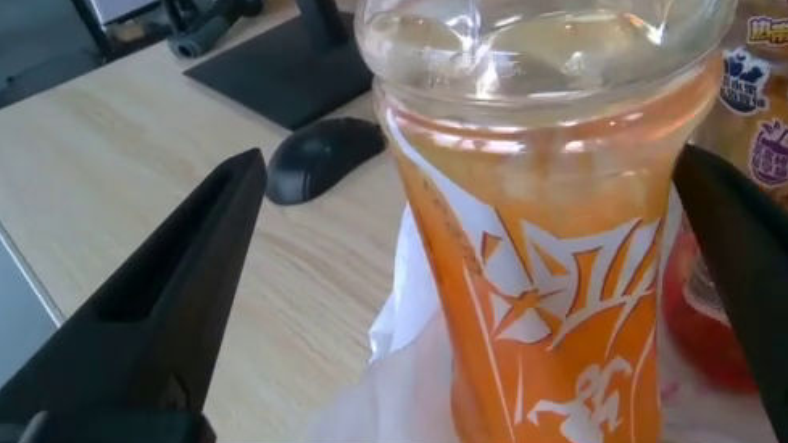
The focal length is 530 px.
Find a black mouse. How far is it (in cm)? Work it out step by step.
Position in the image: (319, 153)
Edges: (300, 130), (337, 181)
Apparent span = sqrt((337 - 300)**2 + (181 - 130)**2) = 63 px
Actual span ~ 4.3 cm
Distance from the camera = focal length * actual span / apparent span = 530 * 4.3 / 63 = 36.2 cm
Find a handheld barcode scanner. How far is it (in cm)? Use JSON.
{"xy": [94, 411], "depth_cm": 6.2}
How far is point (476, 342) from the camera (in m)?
0.119
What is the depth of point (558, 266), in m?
0.096
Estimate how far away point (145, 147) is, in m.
0.459
